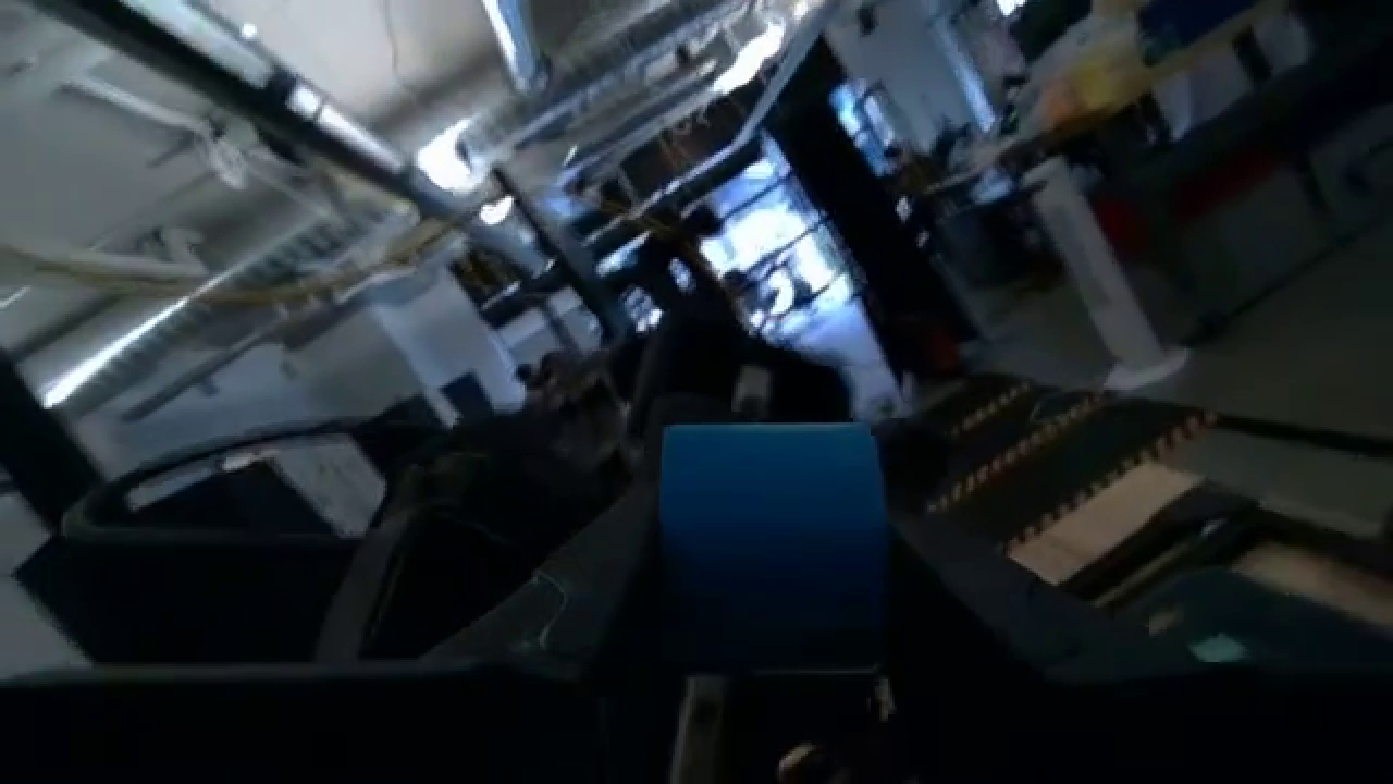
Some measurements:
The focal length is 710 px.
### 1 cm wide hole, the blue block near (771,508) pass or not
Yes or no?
No.

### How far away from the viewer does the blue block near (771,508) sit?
9.2 cm.

